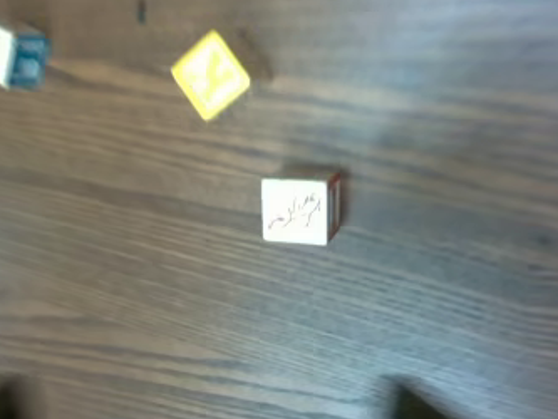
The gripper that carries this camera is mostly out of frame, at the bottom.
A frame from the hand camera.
horizontal and vertical end effector correction for the yellow block at [211, 77]: Right: 0 centimetres / up: 2 centimetres
remaining stroke from the jaw tips to the yellow block at [211, 77]: 18 centimetres
